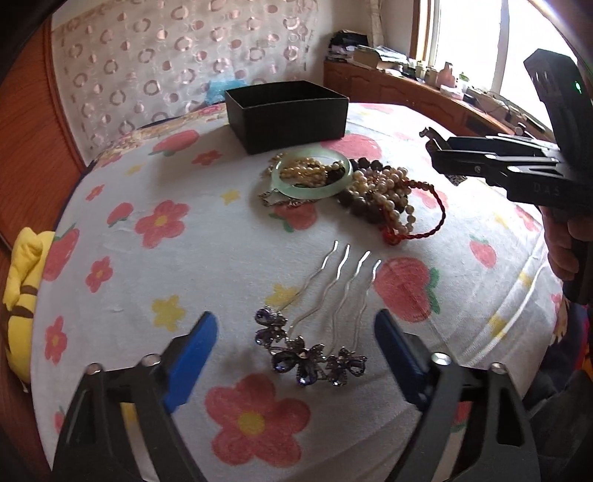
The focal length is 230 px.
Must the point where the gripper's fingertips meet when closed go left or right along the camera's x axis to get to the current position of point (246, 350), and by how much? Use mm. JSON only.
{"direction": "left", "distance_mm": 27}

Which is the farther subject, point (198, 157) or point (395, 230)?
point (198, 157)

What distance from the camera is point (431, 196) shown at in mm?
197

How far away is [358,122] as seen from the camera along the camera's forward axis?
1.006 ft

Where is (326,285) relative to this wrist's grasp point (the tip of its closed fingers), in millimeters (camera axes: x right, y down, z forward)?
(19, -14, 8)

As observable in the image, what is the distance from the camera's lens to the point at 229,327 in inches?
4.78

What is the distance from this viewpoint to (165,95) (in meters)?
1.335

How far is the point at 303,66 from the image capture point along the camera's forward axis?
5.294 ft

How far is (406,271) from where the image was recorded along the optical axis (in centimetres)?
14.5

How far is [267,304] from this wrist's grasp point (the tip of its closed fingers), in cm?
1.7

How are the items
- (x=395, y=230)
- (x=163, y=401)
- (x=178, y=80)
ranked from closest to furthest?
(x=163, y=401)
(x=395, y=230)
(x=178, y=80)

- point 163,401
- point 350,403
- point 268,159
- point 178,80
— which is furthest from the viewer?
point 178,80

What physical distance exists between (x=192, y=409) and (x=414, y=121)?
0.503 meters

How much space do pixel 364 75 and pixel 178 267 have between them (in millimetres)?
1949

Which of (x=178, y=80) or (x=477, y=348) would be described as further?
(x=178, y=80)

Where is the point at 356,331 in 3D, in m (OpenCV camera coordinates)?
(0.034, 0.045, 0.120)

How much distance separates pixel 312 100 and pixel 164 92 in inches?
77.33

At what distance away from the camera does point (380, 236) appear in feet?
0.536

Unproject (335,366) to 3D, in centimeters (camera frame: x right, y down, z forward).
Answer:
(1.9, 5.6, 10.1)

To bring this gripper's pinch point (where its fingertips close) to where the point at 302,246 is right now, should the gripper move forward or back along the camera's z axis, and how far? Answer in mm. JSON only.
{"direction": "forward", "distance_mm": 27}

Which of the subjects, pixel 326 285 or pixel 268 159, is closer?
pixel 326 285

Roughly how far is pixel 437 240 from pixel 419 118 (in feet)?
1.181

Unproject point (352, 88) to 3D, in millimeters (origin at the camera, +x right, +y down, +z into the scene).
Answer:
(478, -1398, 1537)

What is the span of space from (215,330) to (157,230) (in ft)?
0.378

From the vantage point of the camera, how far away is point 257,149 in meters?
0.229

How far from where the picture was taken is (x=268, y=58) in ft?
4.765

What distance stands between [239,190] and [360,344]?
0.519 feet
